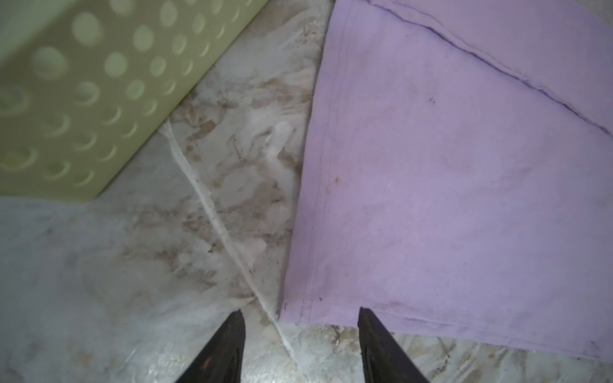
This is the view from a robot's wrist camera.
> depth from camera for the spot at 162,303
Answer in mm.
124
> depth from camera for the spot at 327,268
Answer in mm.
148
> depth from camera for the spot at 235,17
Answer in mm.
128
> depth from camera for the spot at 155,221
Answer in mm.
127
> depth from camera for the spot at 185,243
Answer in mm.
130
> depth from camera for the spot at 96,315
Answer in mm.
116
